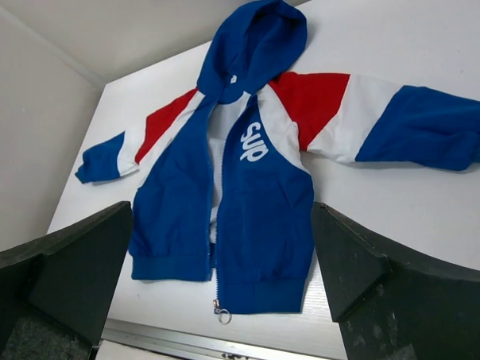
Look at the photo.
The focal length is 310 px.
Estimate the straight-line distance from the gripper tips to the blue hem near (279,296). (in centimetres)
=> 33.4 centimetres
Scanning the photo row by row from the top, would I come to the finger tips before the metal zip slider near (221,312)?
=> yes
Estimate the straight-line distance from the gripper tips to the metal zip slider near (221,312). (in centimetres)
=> 38.4 centimetres
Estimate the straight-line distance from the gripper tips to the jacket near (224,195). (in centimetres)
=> 40.8 centimetres
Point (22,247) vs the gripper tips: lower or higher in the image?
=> lower
